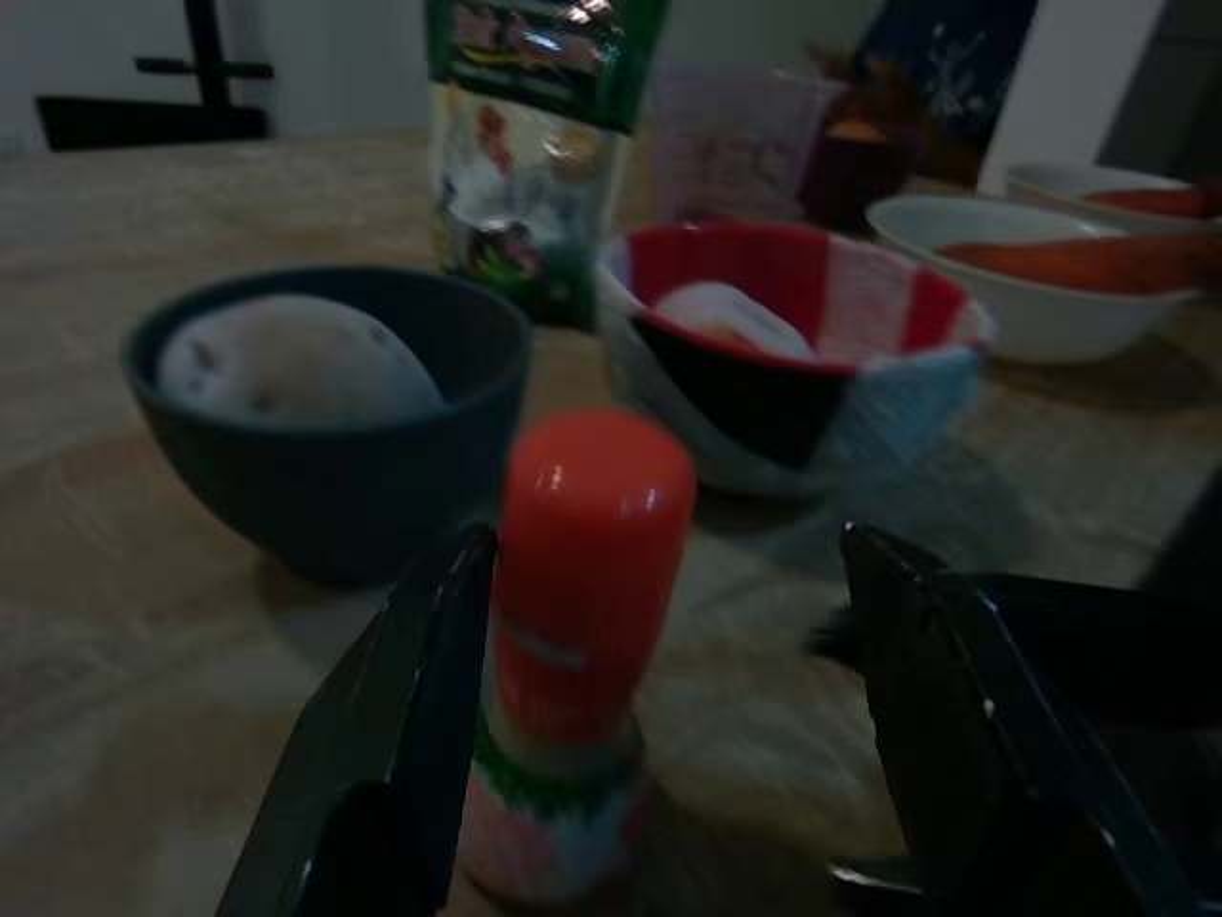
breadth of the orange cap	2.6 cm
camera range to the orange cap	10.5 cm
